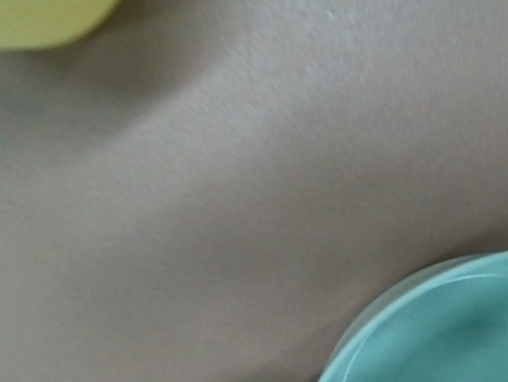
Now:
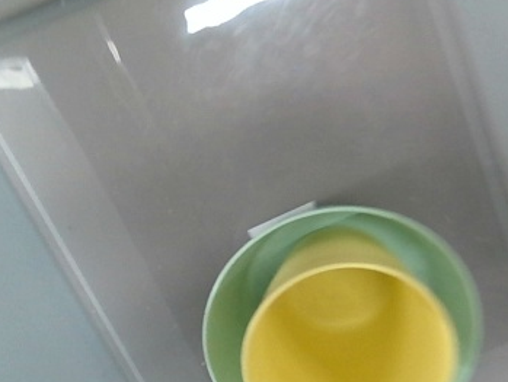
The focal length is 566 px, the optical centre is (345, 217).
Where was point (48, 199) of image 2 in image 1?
out of view
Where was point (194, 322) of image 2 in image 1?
out of view
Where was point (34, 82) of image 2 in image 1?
out of view
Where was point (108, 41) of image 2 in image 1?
out of view
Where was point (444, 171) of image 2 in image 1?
out of view
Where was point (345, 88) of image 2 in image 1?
out of view
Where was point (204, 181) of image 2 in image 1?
out of view
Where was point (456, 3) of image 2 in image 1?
out of view
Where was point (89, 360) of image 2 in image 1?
out of view
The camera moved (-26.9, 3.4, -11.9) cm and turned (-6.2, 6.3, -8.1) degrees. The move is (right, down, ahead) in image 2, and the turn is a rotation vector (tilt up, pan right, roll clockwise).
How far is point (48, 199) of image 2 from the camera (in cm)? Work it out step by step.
Same point in image 1: out of view, so can't triangulate
Depth by eye: about 26.3 cm
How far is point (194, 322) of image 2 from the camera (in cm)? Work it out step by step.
Same point in image 1: out of view, so can't triangulate
Depth by eye: about 28.7 cm
